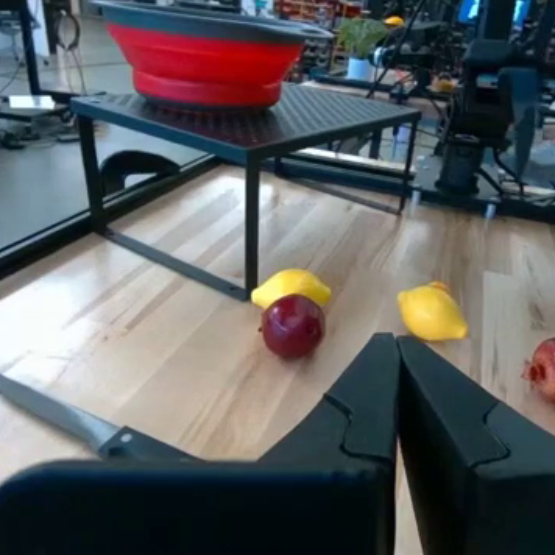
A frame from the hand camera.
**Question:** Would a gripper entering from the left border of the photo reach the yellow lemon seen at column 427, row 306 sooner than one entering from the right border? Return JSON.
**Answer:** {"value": "no"}

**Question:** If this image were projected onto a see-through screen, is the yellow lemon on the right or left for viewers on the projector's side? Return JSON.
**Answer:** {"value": "right"}

